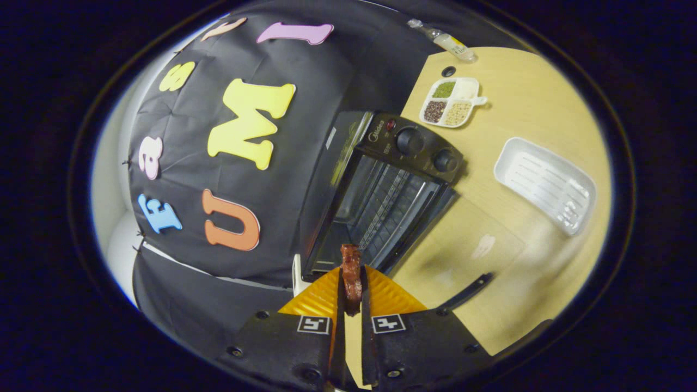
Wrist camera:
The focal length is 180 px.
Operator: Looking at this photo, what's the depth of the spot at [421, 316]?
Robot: 6.3 cm
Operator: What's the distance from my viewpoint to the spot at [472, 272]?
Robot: 19.8 cm
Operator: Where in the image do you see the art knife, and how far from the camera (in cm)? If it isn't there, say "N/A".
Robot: N/A
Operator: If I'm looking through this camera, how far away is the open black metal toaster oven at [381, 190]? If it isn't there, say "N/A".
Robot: 41.7 cm
